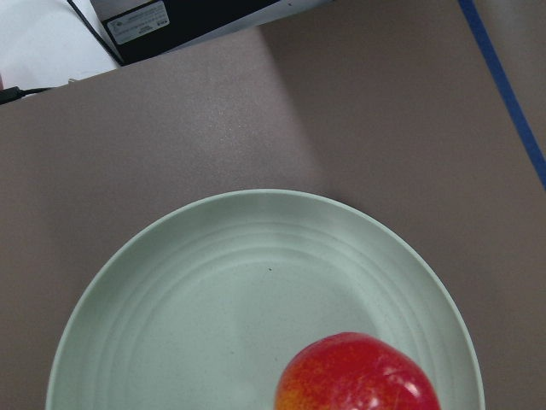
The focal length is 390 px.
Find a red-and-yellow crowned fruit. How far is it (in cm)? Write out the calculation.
Location: (358, 376)
Edge pixels: (284, 371), (422, 371)
Span in pixels = 422 - 284 = 138 px
True span ~ 6.4 cm
Depth = focal length * true span / span in pixels = 390 * 6.4 / 138 = 18.1 cm
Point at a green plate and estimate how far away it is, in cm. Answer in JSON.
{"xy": [213, 299], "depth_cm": 24.2}
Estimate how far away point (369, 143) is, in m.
0.274
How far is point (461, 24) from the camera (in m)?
0.298
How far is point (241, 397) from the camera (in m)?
0.232
